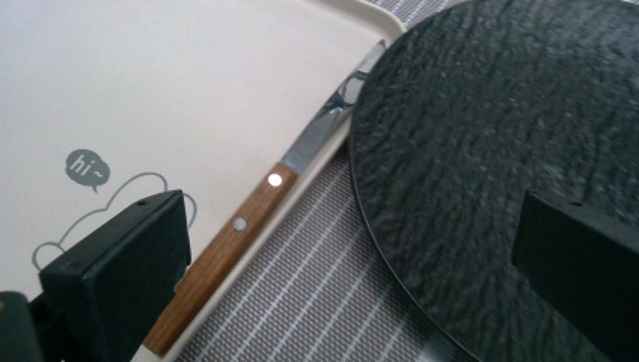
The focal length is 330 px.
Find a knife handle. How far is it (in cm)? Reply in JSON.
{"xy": [205, 275], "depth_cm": 14.3}
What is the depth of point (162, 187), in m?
0.179
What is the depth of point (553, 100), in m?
0.173
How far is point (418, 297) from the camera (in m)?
0.127
